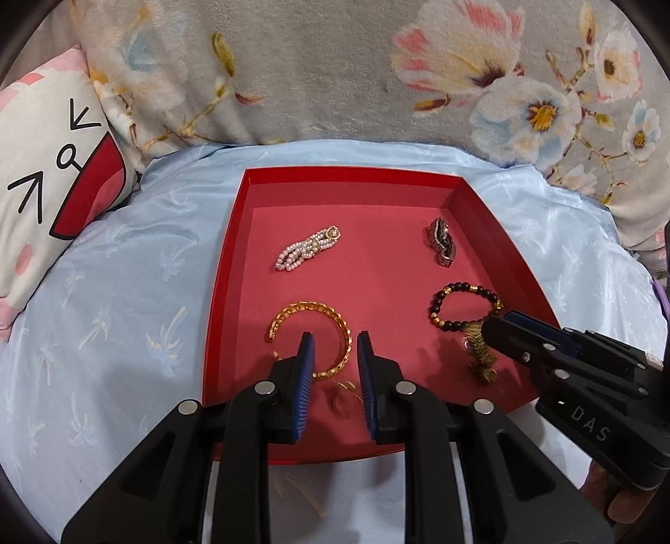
* **the point at (523, 317) distance to camera:** 13.3 cm
* **foreground pick, the point at (192, 117) vs the point at (267, 327):** the point at (267, 327)
* **more distant: the point at (270, 473) or the point at (292, 292):** the point at (292, 292)
* **nearer the camera, the point at (379, 458) or the point at (390, 356):** the point at (379, 458)
* **measured distance the point at (192, 117) to the point at (292, 292):** 32.5 cm
* **Euclidean the point at (379, 458)–the point at (270, 473):** 6.6 cm
